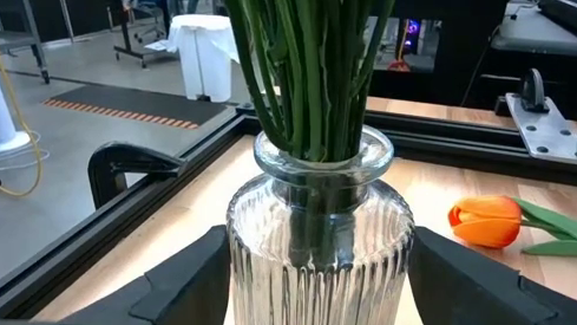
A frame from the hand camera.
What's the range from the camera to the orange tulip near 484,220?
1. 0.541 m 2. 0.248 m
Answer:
2
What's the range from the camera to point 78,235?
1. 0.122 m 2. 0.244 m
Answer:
2
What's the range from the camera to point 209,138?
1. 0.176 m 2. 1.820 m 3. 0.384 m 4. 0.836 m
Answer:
3
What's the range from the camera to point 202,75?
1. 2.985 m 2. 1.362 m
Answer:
1
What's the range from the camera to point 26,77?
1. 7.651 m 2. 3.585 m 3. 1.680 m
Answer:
2
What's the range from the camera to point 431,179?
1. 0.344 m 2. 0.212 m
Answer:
1
